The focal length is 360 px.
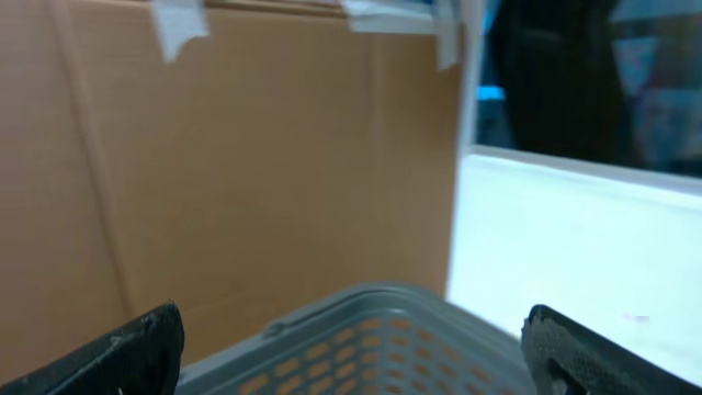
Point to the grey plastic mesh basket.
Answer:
[373,313]

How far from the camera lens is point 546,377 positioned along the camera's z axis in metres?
0.085

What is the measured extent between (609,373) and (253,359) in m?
0.354

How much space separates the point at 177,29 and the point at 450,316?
43.8 cm

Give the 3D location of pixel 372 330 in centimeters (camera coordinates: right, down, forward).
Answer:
(2.1, 16.8, 44.7)

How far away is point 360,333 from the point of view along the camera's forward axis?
1.453ft

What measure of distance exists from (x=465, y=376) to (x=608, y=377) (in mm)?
361

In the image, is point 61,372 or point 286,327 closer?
point 61,372

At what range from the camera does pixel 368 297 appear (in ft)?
1.442

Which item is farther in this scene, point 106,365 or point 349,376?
point 349,376

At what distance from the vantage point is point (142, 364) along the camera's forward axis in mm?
78

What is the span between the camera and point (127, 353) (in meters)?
0.072

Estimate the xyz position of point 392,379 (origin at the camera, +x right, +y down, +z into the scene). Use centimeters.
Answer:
(4.7, 23.3, 45.5)

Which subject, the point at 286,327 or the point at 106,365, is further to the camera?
the point at 286,327

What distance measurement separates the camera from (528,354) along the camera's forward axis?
9.4 cm

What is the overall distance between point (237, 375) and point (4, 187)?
28.7 centimetres

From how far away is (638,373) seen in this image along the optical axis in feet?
0.199

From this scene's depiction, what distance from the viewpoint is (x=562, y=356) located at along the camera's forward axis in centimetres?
7.9
